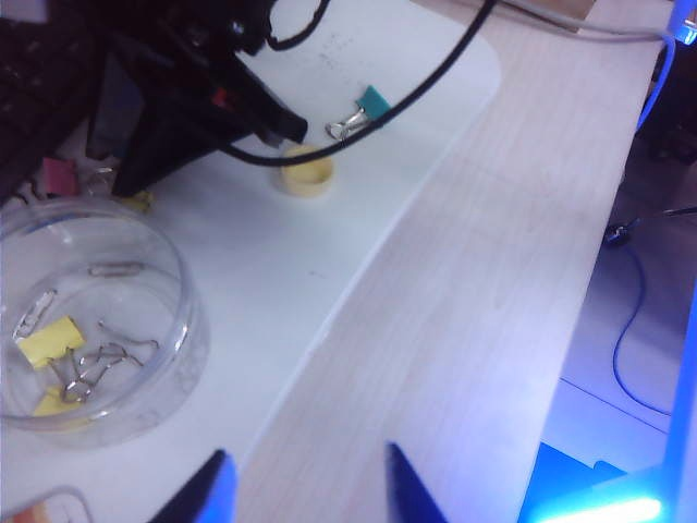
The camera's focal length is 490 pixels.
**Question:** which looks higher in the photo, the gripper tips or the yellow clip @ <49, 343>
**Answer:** The yellow clip @ <49, 343> is higher in the photo.

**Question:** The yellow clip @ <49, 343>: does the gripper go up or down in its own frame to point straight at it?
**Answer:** It's down in the gripper's frame.

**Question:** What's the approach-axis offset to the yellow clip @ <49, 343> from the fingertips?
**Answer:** Something like 0.134 metres.

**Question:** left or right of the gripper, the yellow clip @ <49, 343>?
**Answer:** The answer is left.

